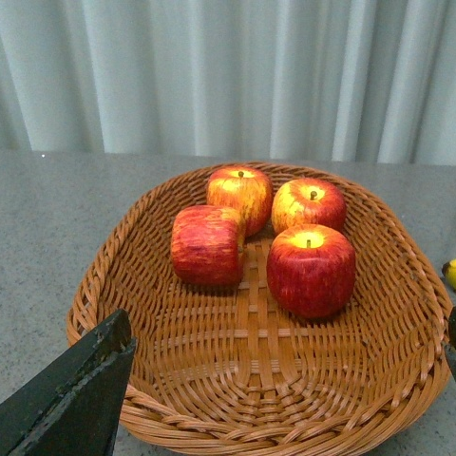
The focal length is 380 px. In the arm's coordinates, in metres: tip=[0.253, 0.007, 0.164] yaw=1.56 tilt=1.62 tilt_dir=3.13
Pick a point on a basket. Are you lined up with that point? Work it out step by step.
Basket: pixel (181, 400)
Where the gripper would land if lowered straight down: below the picture
Offset right in the picture ≈ -0.047 m
Offset up in the picture ≈ 0.077 m
Picture right, in the arm's axes = (cos(yaw), sin(yaw)) = (cos(1.56), sin(1.56)) = (0.011, 1.000)
Picture up, in the arm's axes = (-sin(yaw), cos(yaw)) = (-1.000, 0.011)
Move = offset right × picture right + offset up × picture up = -0.047 × (0.011, 1.000) + 0.077 × (-1.000, 0.011) = (-0.078, -0.046) m
Goal = tip + move = (0.253, 0.007) + (-0.078, -0.046) = (0.175, -0.039) m
Distance to move = √((-0.078)² + (-0.046)²) = 0.091 m
Lined up (within 0.02 m)? 0.091 ≥ 0.02, so no
